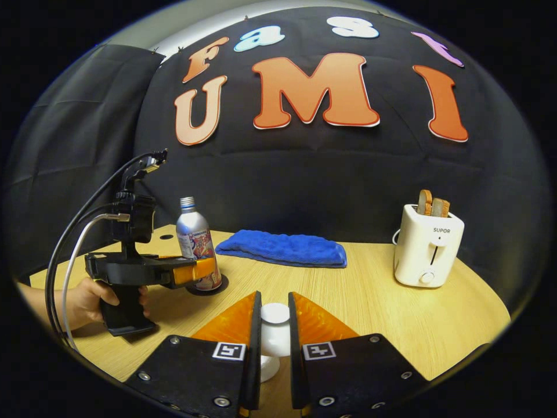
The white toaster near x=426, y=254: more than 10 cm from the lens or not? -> yes
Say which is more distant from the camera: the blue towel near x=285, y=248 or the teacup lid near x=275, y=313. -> the blue towel
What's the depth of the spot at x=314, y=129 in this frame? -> 47.8 cm
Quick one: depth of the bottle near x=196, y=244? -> 27.8 cm
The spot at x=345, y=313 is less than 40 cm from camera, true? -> yes
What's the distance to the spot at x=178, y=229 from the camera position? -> 27.4 cm
